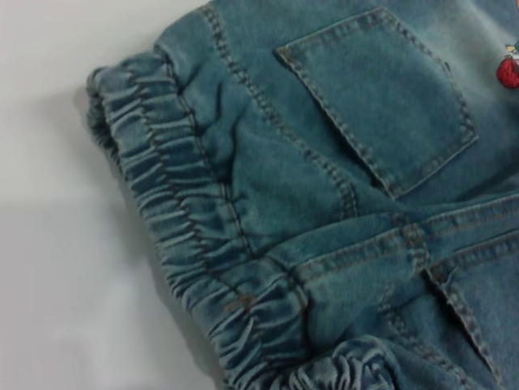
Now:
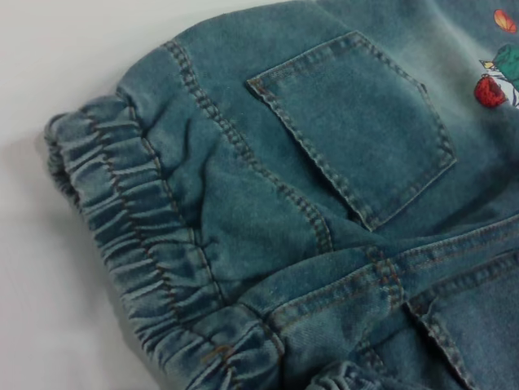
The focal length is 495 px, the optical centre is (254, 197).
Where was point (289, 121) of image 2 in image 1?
[316, 90]
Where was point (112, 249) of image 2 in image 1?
[147, 199]
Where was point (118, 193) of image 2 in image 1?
[154, 147]
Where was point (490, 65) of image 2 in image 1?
[512, 49]
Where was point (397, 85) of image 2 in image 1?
[421, 62]
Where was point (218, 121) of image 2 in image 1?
[248, 86]
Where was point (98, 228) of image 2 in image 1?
[134, 178]
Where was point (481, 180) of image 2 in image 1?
[502, 159]
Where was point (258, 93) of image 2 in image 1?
[287, 62]
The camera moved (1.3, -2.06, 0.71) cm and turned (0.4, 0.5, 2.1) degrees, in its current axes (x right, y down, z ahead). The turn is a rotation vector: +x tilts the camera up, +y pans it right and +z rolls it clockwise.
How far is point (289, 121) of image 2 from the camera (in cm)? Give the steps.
Same point in image 1: (316, 90)
Lens distortion: small
Without the rotation = (316, 90) rotated by (-0.4, -0.5, -2.1) degrees = (308, 92)
Shift in y = 92 - 121 = -29 px
Pixels from centre = 92 - 197 = -105 px
Depth = (focal length * move down - pixels from centre * move ahead) / shift = (495 * (-2.06) - (-105) * 0.71) / (-29) = (-1019.7 - (-74.55)) / (-29) = -945.15 / (-29) = 32.6 cm
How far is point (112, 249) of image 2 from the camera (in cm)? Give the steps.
Same point in image 1: (147, 199)
Lens distortion: small
Without the rotation = (147, 199) rotated by (-0.4, -0.5, -2.1) degrees = (143, 206)
Shift in y = 206 - 249 = -43 px
Pixels from centre = 206 - 197 = 9 px
Depth = (focal length * move down - pixels from centre * move ahead) / shift = (495 * (-2.06) - 9 * 0.71) / (-43) = (-1019.7 - 6.39) / (-43) = -1026.09 / (-43) = 23.9 cm
